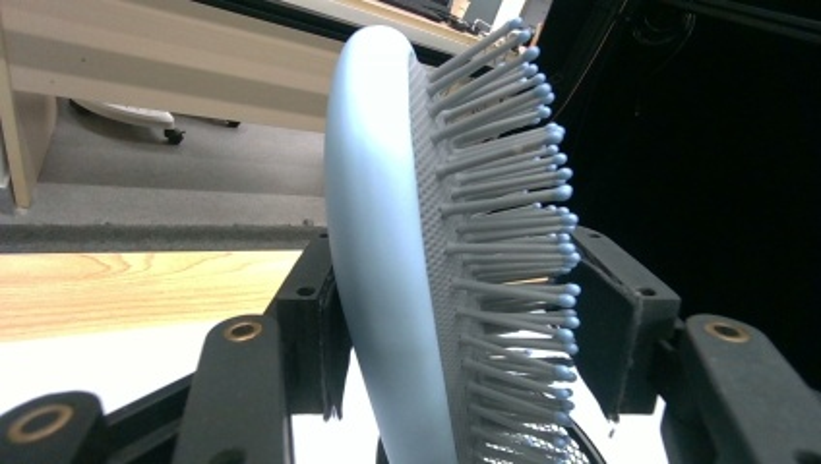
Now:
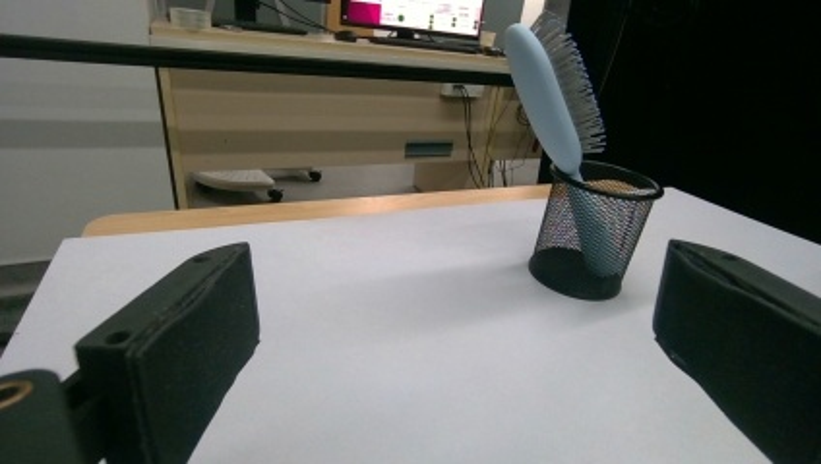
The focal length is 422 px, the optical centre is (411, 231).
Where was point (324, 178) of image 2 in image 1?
[242, 126]
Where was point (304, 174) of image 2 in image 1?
[219, 119]
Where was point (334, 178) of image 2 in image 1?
[254, 129]
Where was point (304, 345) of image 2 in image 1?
out of view
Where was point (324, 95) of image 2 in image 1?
[234, 30]
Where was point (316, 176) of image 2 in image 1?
[234, 123]
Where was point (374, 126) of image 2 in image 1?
[298, 83]
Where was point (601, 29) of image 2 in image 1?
[583, 30]
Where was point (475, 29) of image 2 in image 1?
out of view
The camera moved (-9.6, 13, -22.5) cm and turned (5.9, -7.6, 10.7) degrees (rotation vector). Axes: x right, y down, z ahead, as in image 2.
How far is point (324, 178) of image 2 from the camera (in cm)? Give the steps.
Same point in image 1: (242, 126)
Lens distortion: small
With the camera's turn undone = (242, 126) rotated by (-5.9, 7.6, -10.7) degrees = (295, 200)
Disparity in x = 295 - 324 = -29 px
Pixels from centre = 295 - 411 = -116 px
Depth = (focal length * move right - pixels from centre * move ahead) / disparity = (422 * (-9.6) - (-116) * (-22.5)) / (-29) = (-4051.2 - 2610) / (-29) = -6661.2 / (-29) = 229.7 cm
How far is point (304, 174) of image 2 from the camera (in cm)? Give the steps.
Same point in image 1: (219, 119)
Lens distortion: small
With the camera's turn undone = (219, 119) rotated by (-5.9, 7.6, -10.7) degrees = (273, 198)
Disparity in x = 273 - 304 = -31 px
Pixels from centre = 273 - 411 = -138 px
Depth = (focal length * move right - pixels from centre * move ahead) / disparity = (422 * (-9.6) - (-138) * (-22.5)) / (-31) = (-4051.2 - 3105) / (-31) = -7156.2 / (-31) = 230.8 cm
